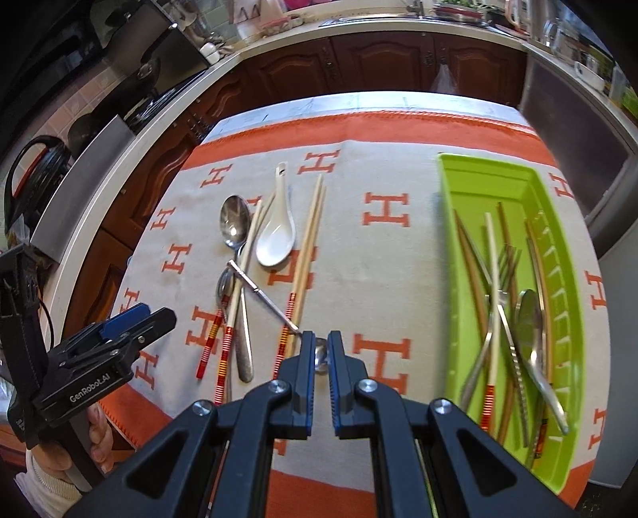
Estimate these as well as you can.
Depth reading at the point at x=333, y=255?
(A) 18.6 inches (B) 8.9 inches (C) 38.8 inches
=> (B) 8.9 inches
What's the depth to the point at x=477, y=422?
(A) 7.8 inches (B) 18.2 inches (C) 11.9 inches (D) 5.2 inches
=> (D) 5.2 inches
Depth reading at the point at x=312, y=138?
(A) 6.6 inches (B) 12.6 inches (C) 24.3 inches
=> (B) 12.6 inches
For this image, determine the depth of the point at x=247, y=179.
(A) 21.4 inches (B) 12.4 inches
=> (B) 12.4 inches
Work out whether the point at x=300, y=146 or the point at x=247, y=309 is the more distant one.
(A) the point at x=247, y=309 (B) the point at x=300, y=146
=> (B) the point at x=300, y=146
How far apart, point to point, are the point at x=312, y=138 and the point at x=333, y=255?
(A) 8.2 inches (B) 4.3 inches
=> (A) 8.2 inches
